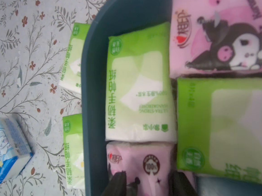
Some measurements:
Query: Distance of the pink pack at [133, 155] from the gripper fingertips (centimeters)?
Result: 1.9
